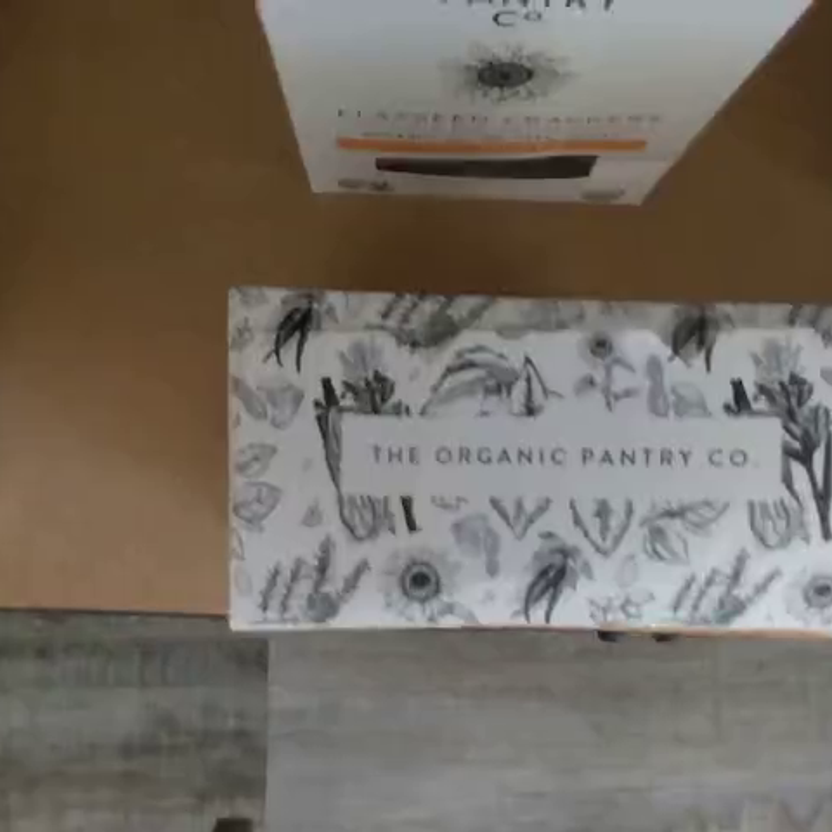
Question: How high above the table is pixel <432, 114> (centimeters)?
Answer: about 8.9 cm

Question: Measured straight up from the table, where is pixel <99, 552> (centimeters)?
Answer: about 0.0 cm

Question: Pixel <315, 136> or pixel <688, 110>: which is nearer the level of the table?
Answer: pixel <315, 136>

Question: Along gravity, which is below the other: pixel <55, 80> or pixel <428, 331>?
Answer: pixel <55, 80>

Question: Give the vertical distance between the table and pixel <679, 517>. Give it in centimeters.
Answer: about 18.7 cm

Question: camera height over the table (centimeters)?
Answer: about 37.5 cm

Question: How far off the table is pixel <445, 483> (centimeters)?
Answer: about 18.6 cm

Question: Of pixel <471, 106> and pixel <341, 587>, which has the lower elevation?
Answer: pixel <471, 106>

